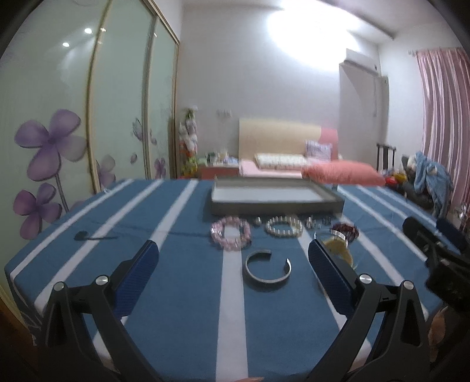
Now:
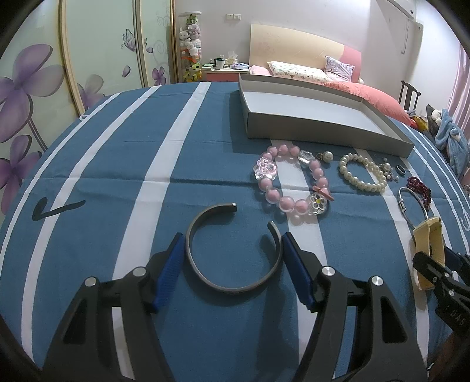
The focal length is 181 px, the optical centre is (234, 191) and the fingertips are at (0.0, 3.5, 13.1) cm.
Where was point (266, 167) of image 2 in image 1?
[216, 228]
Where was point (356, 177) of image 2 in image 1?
[277, 230]
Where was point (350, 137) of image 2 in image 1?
[281, 208]
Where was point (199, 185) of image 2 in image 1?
[183, 235]
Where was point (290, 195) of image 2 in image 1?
[228, 240]
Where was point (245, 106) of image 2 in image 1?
[211, 198]
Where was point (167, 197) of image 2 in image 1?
[166, 240]
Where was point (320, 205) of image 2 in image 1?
[242, 243]
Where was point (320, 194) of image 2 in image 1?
[244, 239]
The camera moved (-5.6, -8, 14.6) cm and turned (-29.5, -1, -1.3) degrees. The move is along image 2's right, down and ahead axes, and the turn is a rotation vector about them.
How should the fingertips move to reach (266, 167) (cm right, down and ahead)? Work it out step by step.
Match in image 1: (216, 228)
Lens distortion: small
With the camera's turn undone = (216, 228) rotated by (29.5, 1, 1.3) degrees = (219, 132)
Shift in x = 219 − 266 = -47 px
Pixels from centre = 219 − 234 = -15 px
Depth = (focal length × move right − pixels from centre × move ahead) / shift = (181 × (-5.6) − (-15) × 14.6) / (-47) = (-1013.6 − (-219)) / (-47) = -794.6 / (-47) = 16.9 cm
Right of the camera = (x − centre x) × depth / focal length = (266 − 234) × 16.9 / 181 = 3.0 cm
Down from the camera = (y − centre y) × depth / focal length = (167 − 191) × 16.9 / 181 = -2.2 cm
Offset = (right, down, depth) − fingertips = (3.0, -2.2, 16.9) − (0.0, 3.5, 13.1) = (3.0, -5.7, 3.8) cm
Between the fingers? no
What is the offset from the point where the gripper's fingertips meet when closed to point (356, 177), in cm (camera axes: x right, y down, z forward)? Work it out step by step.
Match in image 1: (277, 230)
Lens distortion: too large to triangulate
Depth ≈ 16.6 cm
Right of the camera ≈ 13.4 cm
Down from the camera ≈ -1.5 cm
Offset = (right, down, depth) − fingertips = (13.4, -1.5, 16.6) − (0.0, 3.5, 13.1) = (13.4, -5.0, 3.5) cm
Between the fingers? no
